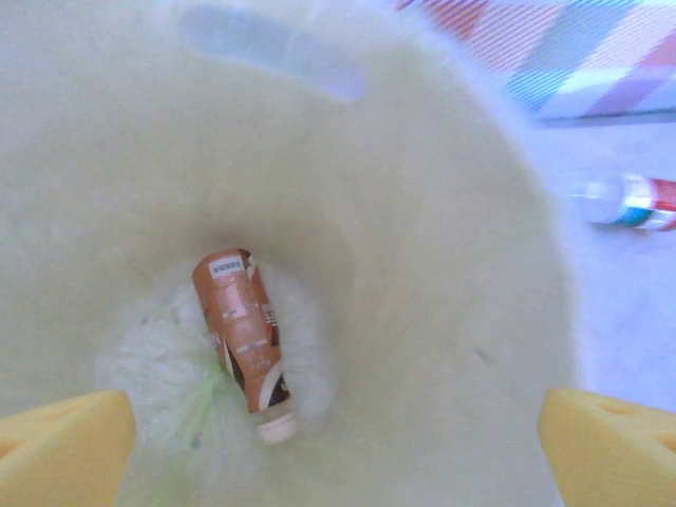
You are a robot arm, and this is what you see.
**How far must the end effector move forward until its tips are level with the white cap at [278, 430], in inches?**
approx. 7.0 in

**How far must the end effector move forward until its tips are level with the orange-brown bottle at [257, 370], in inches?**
approx. 7.3 in

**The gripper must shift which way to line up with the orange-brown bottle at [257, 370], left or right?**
left

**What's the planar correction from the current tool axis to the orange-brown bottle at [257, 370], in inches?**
2.3 in to the left and 6.0 in down

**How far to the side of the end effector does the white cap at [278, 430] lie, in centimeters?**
4.5 cm to the left

